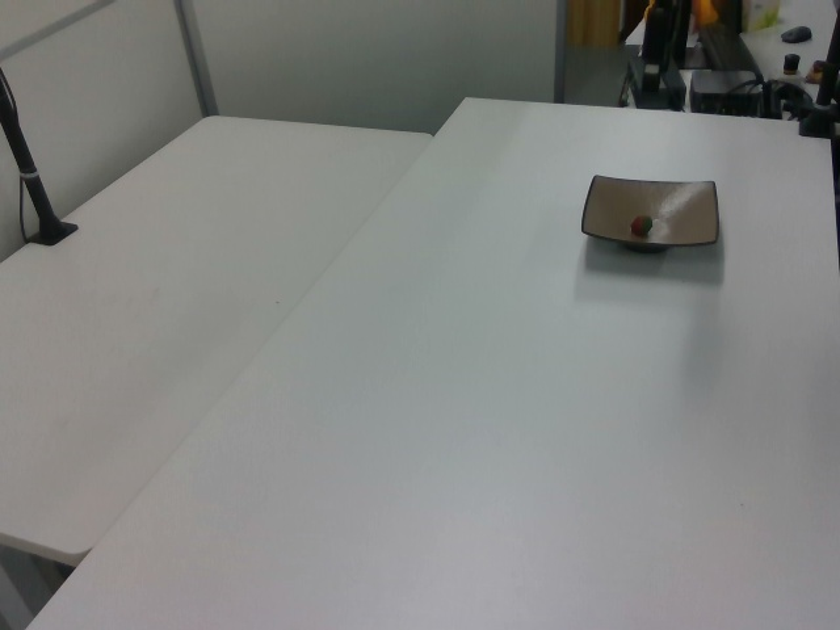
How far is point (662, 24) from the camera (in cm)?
96.3
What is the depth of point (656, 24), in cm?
96.6
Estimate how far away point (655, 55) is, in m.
0.982
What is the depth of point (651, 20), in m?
0.966
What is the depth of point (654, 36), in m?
0.972
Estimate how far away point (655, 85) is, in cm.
101.9
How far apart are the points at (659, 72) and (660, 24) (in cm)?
6.7
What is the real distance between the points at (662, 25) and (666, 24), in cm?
0.5
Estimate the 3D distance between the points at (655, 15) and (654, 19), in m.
0.005
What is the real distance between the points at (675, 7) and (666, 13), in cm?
7.4
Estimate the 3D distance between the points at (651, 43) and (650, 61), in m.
0.034
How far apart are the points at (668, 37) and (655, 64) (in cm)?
3.6
